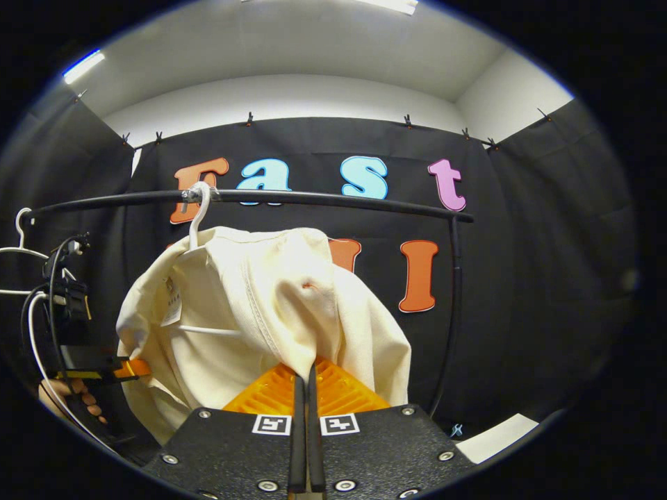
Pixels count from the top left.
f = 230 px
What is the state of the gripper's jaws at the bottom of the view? The jaws are closed together, pinching some fabric.
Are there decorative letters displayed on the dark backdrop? Yes, colourful decorative letters are displayed on the dark backdrop.
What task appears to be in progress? Handling a garment on a clothes rack
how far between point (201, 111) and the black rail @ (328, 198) Roughly 132.1 centimeters
